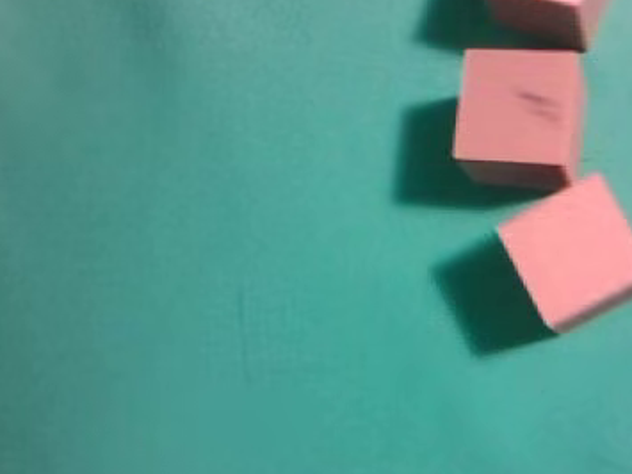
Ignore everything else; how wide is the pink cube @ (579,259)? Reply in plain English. My estimate is 1 in.
